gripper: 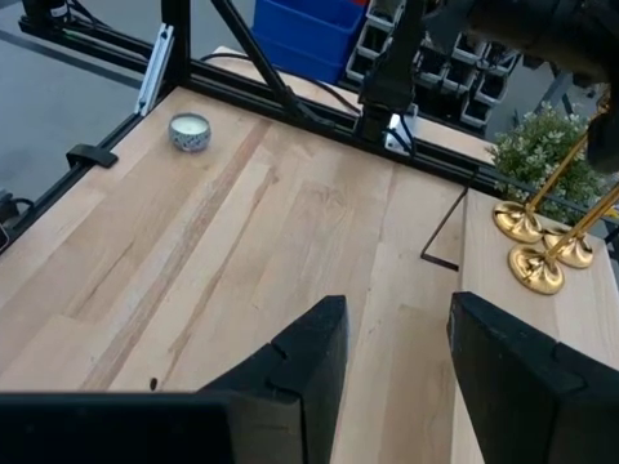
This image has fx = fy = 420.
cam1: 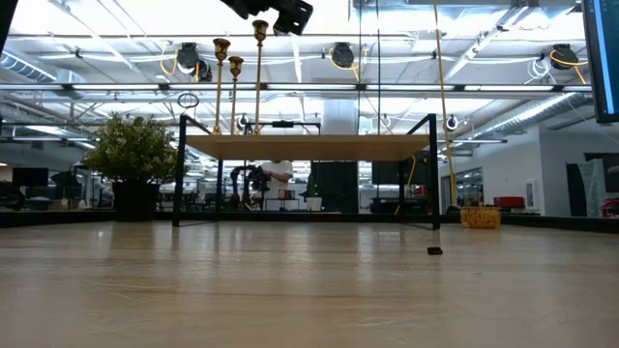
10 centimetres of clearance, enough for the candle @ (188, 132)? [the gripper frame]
yes
